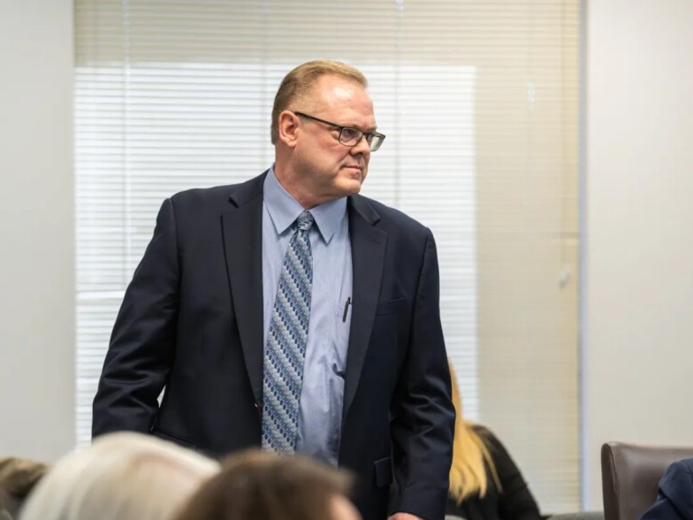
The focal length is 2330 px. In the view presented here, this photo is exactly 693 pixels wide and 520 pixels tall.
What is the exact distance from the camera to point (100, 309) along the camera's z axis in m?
8.45

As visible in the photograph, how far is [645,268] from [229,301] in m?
3.64

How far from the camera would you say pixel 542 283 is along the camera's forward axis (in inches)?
345

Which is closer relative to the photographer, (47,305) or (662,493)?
(662,493)

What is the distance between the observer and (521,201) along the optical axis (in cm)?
874

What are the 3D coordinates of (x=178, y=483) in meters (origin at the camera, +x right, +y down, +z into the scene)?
(-0.16, 0.21, 2.17)

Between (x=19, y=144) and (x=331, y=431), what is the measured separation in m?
3.15

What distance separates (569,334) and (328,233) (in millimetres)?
3420

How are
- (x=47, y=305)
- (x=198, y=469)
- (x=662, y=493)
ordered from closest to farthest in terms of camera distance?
(x=198, y=469) → (x=662, y=493) → (x=47, y=305)

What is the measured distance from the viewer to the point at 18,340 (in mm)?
8197

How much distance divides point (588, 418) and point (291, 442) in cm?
366

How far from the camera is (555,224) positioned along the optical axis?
875cm

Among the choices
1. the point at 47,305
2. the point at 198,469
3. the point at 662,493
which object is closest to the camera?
the point at 198,469

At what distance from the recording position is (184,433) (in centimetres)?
530

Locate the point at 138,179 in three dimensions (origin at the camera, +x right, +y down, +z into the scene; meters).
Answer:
(-0.76, -0.29, 8.45)

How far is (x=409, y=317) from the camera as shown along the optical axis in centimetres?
560

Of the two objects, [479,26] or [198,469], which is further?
[479,26]

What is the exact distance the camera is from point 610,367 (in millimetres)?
8671

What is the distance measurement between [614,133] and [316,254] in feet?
11.0

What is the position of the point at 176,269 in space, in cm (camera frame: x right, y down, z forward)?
(-39, 2, 537)

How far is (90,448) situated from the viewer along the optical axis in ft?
7.26

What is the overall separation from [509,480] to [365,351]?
2771 mm
